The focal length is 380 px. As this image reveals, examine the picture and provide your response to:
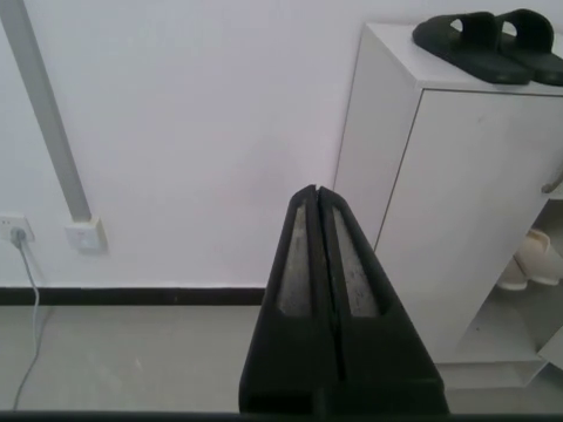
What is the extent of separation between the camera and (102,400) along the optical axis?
891 mm

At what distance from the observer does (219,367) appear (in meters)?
0.969

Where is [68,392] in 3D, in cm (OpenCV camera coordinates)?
(-50.4, 43.0, 89.8)

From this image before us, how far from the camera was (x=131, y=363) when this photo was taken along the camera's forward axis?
0.955 meters

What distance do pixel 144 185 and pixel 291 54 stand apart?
419 millimetres

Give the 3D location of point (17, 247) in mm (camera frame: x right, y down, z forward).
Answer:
(-637, 89, 921)

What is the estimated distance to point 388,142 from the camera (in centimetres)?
54.9

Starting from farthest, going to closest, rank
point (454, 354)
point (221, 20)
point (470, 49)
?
point (454, 354), point (221, 20), point (470, 49)

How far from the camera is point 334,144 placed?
2.679ft

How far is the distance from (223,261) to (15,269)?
521 millimetres

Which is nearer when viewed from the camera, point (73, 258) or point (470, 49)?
point (470, 49)

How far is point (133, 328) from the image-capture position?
1.017m

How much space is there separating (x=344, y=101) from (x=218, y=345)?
688 mm

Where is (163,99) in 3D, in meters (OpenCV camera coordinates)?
(-0.226, -0.214, 0.737)

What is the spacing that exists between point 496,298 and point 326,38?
813 mm

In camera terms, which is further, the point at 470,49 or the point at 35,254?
the point at 35,254

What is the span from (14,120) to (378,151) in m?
0.684

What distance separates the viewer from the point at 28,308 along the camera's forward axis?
3.381 feet

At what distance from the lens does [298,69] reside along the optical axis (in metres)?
0.725

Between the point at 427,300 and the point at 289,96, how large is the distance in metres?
0.476

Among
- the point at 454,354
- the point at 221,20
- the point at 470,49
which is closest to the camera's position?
the point at 470,49

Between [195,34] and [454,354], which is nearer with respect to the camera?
[195,34]

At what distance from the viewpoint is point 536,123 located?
1.627ft
